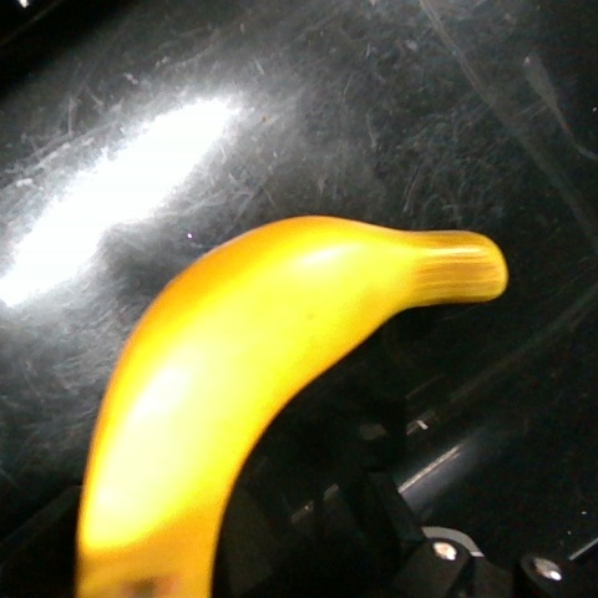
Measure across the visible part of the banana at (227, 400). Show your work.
Physical size ≈ 10.1 cm
Endpoints: (77, 556), (392, 230)
Apparent size = sqrt((392 - 77)^2 + (556 - 230)^2) = 453 px
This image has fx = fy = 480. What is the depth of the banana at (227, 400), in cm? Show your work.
Distance = focal length * physical size / apparent size = 480 * 10.1 / 453 = 10.7 cm
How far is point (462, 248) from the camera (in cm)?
11.6
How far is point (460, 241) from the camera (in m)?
0.117
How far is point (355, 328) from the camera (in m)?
0.109
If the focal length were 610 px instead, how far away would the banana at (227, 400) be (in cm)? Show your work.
Distance = focal length * physical size / apparent size = 610 * 10.1 / 453 = 13.6 cm
